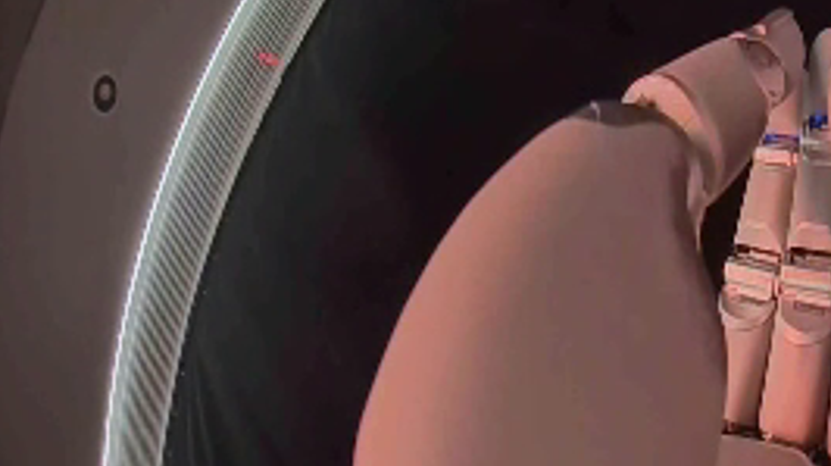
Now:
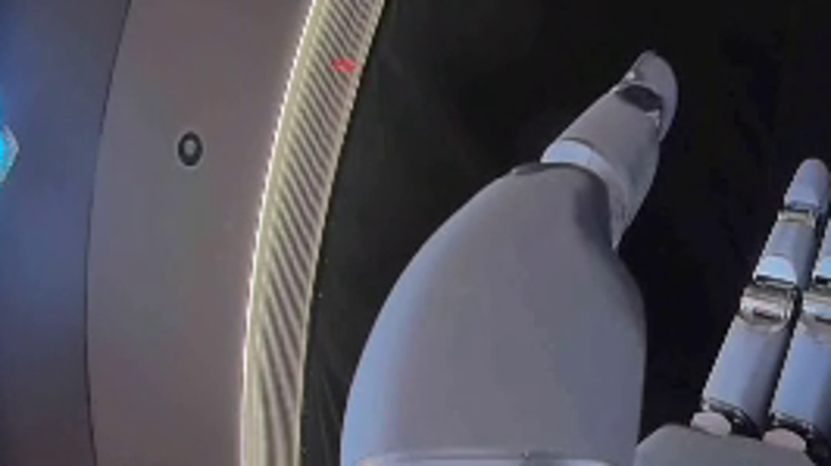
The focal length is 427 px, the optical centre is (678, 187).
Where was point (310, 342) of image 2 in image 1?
[188, 338]
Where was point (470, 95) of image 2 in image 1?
[387, 123]
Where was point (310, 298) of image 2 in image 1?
[195, 291]
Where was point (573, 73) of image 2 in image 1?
[490, 126]
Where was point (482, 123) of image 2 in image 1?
[395, 154]
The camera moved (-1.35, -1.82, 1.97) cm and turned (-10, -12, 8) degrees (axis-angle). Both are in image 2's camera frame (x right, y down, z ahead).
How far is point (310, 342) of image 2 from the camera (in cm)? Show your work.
Match in image 1: (188, 338)
Lens distortion: too large to triangulate
Depth by eye ≈ 88.2 cm
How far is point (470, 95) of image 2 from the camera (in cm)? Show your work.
Match in image 1: (387, 123)
Lens distortion: too large to triangulate
Depth by eye ≈ 83.0 cm
